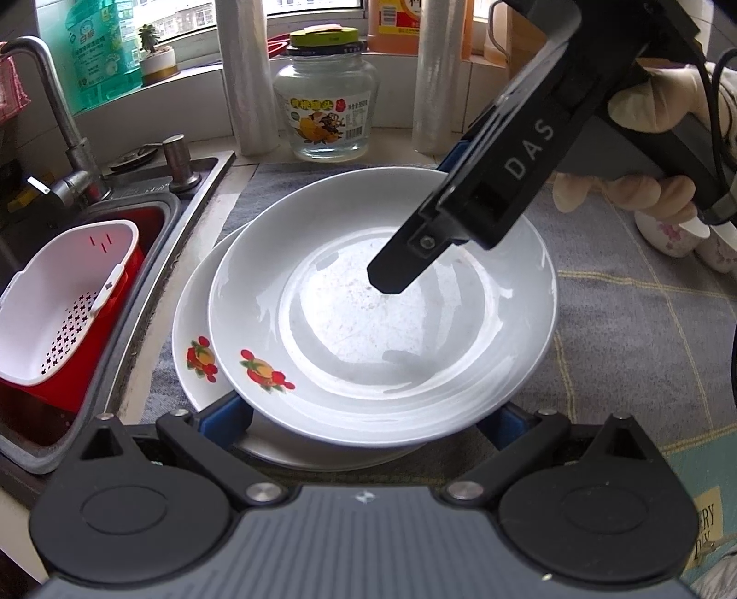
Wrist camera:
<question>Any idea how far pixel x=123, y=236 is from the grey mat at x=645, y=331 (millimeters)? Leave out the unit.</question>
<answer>463</answer>
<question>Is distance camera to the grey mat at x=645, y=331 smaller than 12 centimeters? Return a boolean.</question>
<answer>False</answer>
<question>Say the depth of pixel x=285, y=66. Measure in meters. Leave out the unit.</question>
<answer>0.315</answer>
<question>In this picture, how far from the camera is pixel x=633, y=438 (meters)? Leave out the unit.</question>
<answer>0.068</answer>
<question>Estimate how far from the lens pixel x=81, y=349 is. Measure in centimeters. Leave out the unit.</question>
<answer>19.1</answer>
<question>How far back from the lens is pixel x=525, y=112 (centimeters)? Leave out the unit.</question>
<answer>7.6</answer>
